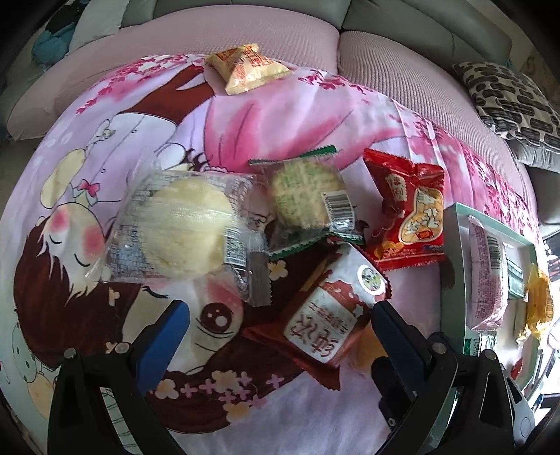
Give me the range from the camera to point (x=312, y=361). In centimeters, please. 9.7 centimeters
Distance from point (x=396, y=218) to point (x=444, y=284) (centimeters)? 8.5 centimeters
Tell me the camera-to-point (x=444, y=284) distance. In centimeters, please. 13.5 centimeters
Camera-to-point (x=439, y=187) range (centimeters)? 11.1 centimeters
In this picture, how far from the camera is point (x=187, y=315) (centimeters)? 10.2 centimeters
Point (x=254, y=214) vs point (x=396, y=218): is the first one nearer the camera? no
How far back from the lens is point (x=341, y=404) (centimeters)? 10.7 centimeters
